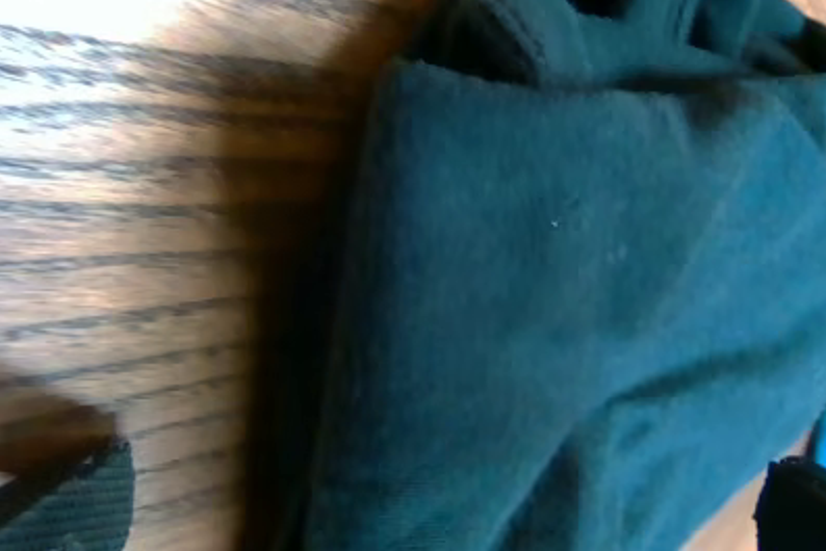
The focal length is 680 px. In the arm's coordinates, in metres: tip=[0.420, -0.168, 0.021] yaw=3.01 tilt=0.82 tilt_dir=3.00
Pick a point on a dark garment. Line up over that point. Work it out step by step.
Dark garment: pixel (641, 188)
Where the gripper would land: (440, 480)
Gap right in the image ≈ 0.024 m
Gap up in the image ≈ 0.040 m
Image right, in the arm's axes = (cos(yaw), sin(yaw)) = (cos(3.01), sin(3.01)) = (-0.991, 0.131)
Image up, in the arm's axes = (-sin(yaw), cos(yaw)) = (-0.131, -0.991)
Move = gap right × image right + gap up × image up = 0.024 × (-0.991, 0.131) + 0.040 × (-0.131, -0.991) = (-0.029, -0.036) m
New position = tip + move = (0.420, -0.168) + (-0.029, -0.036) = (0.391, -0.204) m
Length of the move = √((-0.029)² + (-0.036)²) = 0.046 m
Lined up already (within 0.02 m)? 0.046 ≥ 0.02, so no
